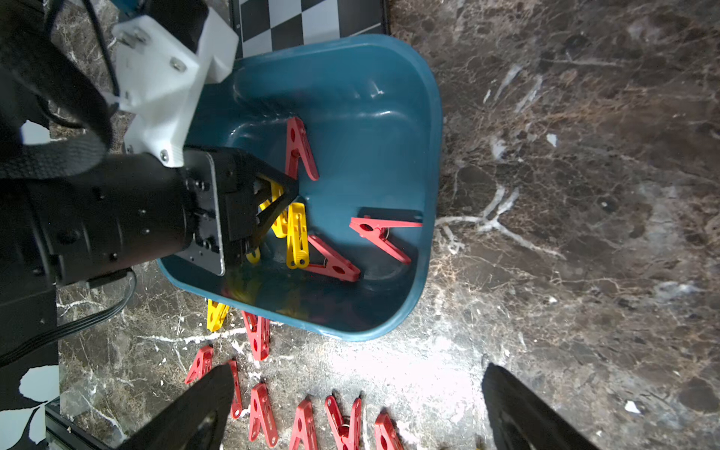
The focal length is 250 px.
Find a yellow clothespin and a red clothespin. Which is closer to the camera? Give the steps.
Yellow clothespin: pixel (298, 254), depth: about 22.5 cm
Red clothespin: pixel (373, 228), depth: about 19.8 cm
Depths: 19.8 < 22.5
Closer to the camera: red clothespin
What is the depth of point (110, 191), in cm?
11.7
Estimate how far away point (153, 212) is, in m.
0.128
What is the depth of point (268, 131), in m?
0.250
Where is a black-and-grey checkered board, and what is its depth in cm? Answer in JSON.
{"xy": [273, 25], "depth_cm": 21.3}
